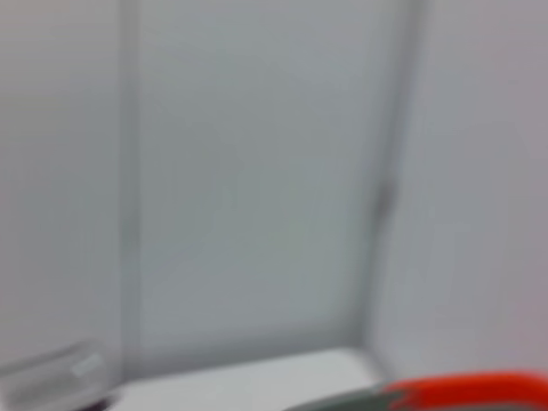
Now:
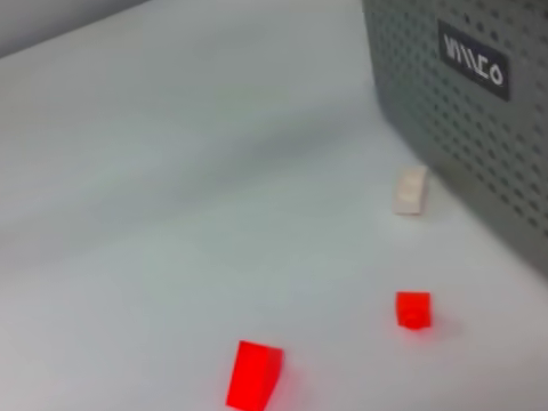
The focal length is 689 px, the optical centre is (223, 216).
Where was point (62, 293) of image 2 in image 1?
out of view
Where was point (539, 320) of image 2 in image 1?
out of view
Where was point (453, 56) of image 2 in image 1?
out of view
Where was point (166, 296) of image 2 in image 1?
out of view
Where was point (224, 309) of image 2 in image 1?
out of view
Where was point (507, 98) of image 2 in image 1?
out of view
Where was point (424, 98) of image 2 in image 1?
out of view
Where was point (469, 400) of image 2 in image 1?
out of view
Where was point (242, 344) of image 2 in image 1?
out of view
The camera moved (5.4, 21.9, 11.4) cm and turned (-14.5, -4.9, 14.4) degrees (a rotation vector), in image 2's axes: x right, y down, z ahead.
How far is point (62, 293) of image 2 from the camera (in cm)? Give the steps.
Match in image 1: out of view, so can't triangulate
Estimated depth ~ 42.9 cm
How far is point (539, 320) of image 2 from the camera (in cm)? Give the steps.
Match in image 1: out of view, so can't triangulate
Estimated depth ~ 32.5 cm
